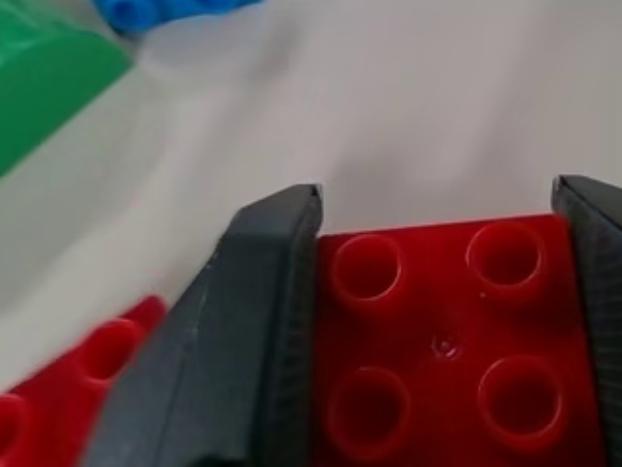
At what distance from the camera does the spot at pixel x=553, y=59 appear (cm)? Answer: About 12.6 cm from the camera.
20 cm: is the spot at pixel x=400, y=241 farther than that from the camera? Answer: no
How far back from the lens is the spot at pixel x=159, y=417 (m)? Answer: Roughly 0.065 m from the viewpoint.
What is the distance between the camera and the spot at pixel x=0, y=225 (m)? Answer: Roughly 0.143 m from the viewpoint.
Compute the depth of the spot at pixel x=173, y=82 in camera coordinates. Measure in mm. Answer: Close to 149 mm.
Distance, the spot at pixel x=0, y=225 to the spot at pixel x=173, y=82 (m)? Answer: It comes to 0.040 m.
